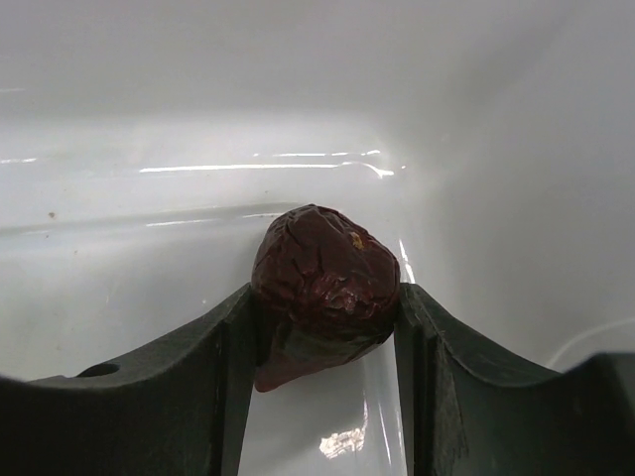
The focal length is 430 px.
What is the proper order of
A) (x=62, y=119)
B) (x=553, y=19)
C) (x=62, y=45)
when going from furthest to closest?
(x=62, y=119), (x=62, y=45), (x=553, y=19)

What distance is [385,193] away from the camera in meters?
0.170

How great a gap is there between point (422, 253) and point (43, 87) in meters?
0.137

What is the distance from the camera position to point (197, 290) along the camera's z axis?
6.09 inches

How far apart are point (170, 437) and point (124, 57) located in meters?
0.104

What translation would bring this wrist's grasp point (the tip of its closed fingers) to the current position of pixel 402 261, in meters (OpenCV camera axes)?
(0.030, -0.009, 0.019)

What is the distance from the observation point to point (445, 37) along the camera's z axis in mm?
113

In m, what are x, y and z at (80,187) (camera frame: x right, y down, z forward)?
(-0.079, -0.017, 0.151)

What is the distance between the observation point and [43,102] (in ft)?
0.455

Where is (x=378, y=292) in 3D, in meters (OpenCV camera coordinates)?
(0.018, 0.015, 0.121)

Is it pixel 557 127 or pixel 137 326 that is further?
pixel 137 326

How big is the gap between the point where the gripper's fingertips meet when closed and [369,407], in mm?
49

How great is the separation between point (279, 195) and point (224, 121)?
0.032 metres

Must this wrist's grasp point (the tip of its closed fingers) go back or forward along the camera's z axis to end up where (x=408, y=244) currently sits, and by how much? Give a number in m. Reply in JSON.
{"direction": "forward", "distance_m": 0.020}

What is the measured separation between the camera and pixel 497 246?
0.463 feet

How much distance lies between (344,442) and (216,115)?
127 millimetres

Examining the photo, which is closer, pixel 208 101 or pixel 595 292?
pixel 595 292

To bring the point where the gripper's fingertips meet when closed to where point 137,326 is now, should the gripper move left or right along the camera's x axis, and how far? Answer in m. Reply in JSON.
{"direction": "left", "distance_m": 0.065}

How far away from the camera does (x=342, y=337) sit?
119mm

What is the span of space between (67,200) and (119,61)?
5.2 cm

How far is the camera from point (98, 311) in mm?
148

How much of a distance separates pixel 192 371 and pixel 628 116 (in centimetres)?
10.4

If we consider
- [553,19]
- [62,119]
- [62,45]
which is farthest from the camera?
[62,119]

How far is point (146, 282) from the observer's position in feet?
0.498

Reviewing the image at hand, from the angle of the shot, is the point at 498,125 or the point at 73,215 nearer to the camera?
the point at 498,125

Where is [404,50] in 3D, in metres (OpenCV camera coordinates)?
(0.025, -0.054, 0.123)

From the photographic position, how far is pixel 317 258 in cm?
12.1
